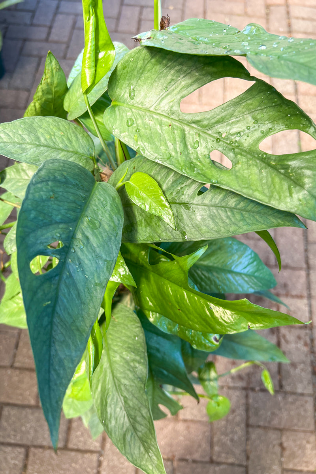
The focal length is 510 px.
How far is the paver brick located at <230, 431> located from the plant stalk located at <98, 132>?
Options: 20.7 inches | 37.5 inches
37.5 inches
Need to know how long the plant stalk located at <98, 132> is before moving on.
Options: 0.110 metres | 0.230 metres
0.110 metres
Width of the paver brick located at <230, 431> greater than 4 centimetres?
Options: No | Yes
Yes
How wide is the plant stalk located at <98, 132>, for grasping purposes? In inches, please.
0.2 inches
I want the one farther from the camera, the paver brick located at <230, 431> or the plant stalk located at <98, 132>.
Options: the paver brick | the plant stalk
the paver brick
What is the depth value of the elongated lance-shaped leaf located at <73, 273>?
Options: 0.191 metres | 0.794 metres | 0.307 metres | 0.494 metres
0.494 metres
